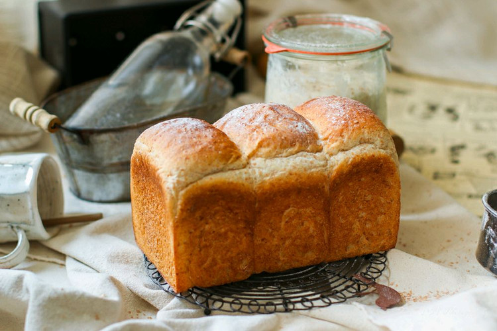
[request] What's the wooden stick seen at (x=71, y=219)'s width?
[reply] That'd be about 7 millimetres.
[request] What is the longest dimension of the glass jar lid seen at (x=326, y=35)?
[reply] Around 113 millimetres, longest side.
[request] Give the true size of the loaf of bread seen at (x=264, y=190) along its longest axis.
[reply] My estimate is 198 millimetres.
